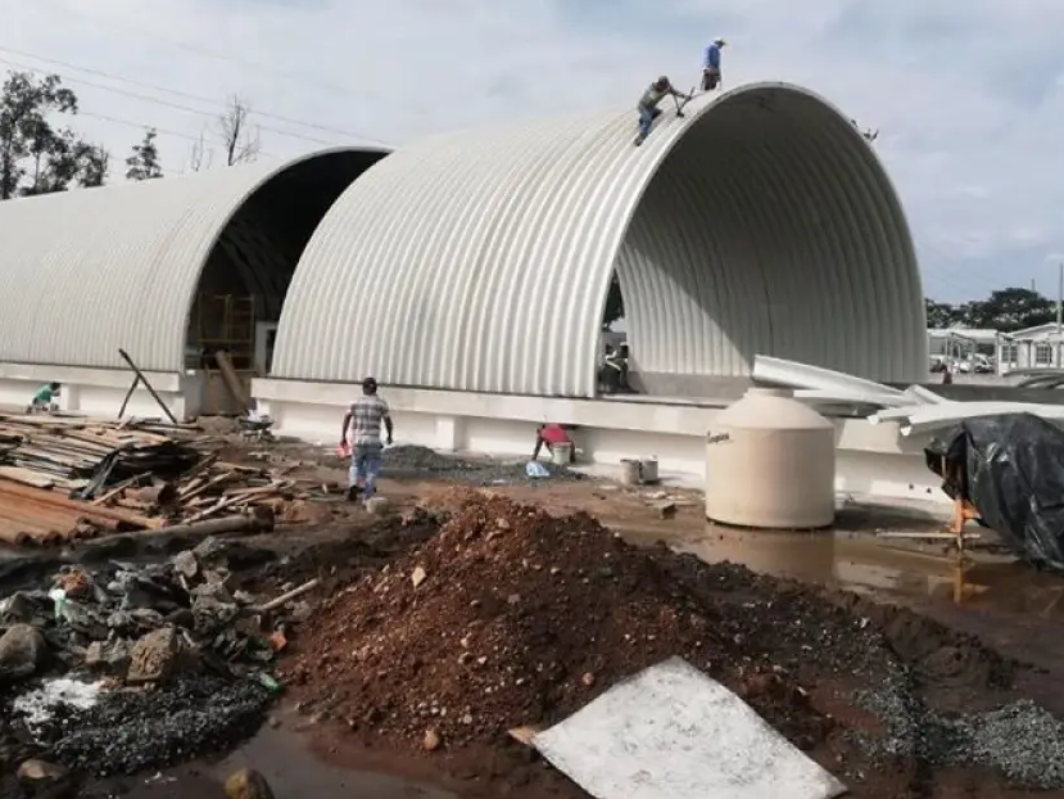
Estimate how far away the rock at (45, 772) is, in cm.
577.7
